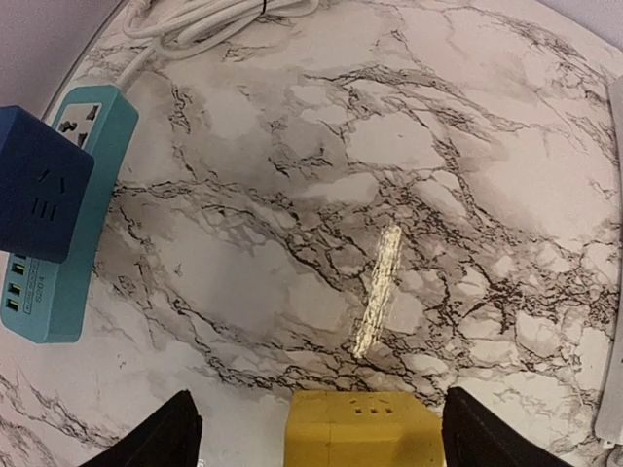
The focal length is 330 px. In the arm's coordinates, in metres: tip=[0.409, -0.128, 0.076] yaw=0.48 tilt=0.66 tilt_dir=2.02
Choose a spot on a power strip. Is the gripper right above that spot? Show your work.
Power strip: at (44, 292)
Where the gripper would land: (318, 374)
Offset right in the picture ≈ -0.148 m
Offset up in the picture ≈ 0.036 m
Picture right, in the arm's axes = (cos(yaw), sin(yaw)) = (cos(0.48), sin(0.48)) = (0.887, 0.462)
Picture up, in the arm's axes = (-sin(yaw), cos(yaw)) = (-0.462, 0.887)
Move = offset right × picture right + offset up × picture up = -0.148 × (0.887, 0.462) + 0.036 × (-0.462, 0.887) = (-0.148, -0.036) m
New position = tip + move = (0.409, -0.128) + (-0.148, -0.036) = (0.261, -0.164) m
Distance to move = √((-0.148)² + (-0.036)²) = 0.152 m
Lined up (within 0.02 m)? 0.152 ≥ 0.02, so no
